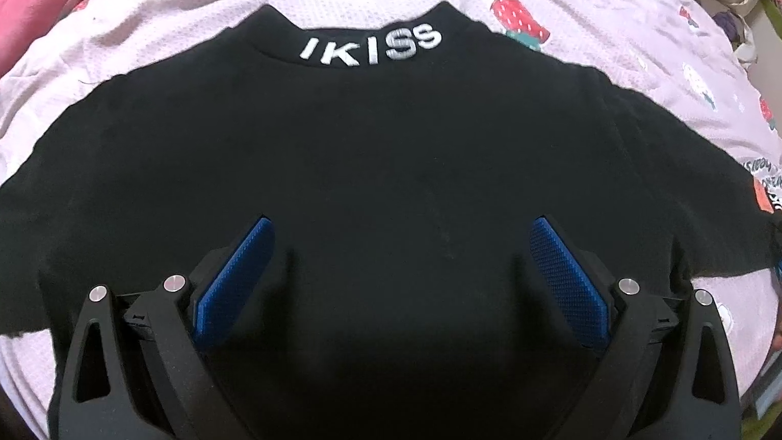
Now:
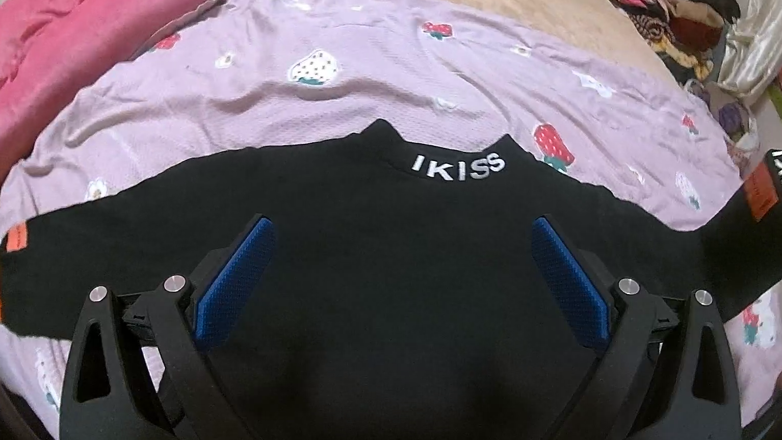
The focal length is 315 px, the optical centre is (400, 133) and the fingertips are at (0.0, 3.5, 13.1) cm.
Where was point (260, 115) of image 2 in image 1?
[138, 39]
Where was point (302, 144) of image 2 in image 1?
[170, 56]
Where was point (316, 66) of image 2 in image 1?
out of view
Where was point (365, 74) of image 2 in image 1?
out of view
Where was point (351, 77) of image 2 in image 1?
out of view
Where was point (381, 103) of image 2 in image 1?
out of view
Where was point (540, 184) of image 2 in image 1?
[503, 63]
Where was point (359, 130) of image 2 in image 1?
[236, 23]
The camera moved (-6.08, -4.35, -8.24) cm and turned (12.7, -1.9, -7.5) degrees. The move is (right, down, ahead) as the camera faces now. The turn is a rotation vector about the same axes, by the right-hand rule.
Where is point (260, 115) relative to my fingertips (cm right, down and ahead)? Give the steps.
Same point in image 1: (138, 39)
Lens distortion: too large to triangulate
Depth by eye ≈ 28.5 cm
Right of the camera ≈ -13.7 cm
Down from the camera ≈ -1.7 cm
Offset = (right, down, depth) − fingertips = (-13.7, -1.7, 28.5) − (0.0, 3.5, 13.1) = (-13.7, -5.2, 15.4) cm
If I closed now, would that point be between the fingertips? no
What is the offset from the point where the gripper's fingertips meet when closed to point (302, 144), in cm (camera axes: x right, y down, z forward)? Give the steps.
Same point in image 1: (170, 56)
Lens distortion: too large to triangulate
Depth by eye ≈ 26.8 cm
Right of the camera ≈ -8.7 cm
Down from the camera ≈ 1.0 cm
Offset = (right, down, depth) − fingertips = (-8.7, 1.0, 26.8) − (0.0, 3.5, 13.1) = (-8.7, -2.5, 13.7) cm
If I closed now, would that point be between the fingertips? no
